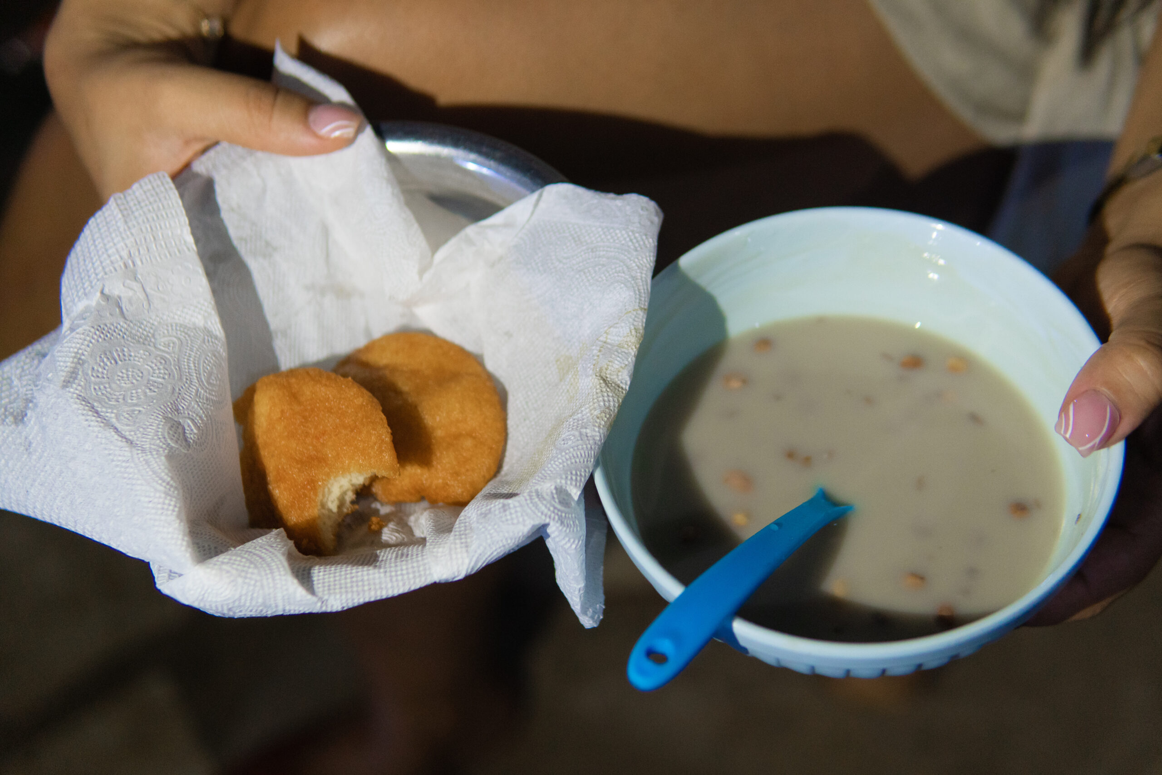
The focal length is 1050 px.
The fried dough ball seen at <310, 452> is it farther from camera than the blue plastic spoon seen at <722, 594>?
yep

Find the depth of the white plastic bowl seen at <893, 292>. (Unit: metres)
about 0.364 metres

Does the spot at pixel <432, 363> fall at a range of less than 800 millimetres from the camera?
yep

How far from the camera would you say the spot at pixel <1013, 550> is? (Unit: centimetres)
about 31.2 centimetres

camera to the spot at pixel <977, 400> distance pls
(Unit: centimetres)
about 34.6 centimetres

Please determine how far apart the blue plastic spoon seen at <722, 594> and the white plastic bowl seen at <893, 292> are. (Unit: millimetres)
about 142 millimetres

